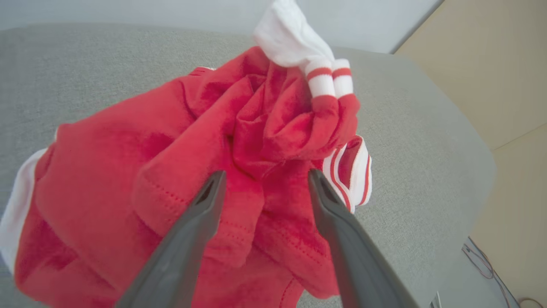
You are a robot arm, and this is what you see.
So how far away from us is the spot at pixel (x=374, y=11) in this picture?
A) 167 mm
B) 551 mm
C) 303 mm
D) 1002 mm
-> B
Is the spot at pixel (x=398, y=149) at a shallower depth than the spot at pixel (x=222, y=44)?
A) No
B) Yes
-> A
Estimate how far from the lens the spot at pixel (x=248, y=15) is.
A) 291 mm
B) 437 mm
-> B
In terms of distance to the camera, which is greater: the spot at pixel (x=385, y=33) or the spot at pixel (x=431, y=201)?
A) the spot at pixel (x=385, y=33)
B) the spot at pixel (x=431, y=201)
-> A
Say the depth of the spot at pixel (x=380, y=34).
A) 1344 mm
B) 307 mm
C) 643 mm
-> C
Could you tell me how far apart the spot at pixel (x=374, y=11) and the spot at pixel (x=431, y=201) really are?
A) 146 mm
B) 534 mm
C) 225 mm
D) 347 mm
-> B
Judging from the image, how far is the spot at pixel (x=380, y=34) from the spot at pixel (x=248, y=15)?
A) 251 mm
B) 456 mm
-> B
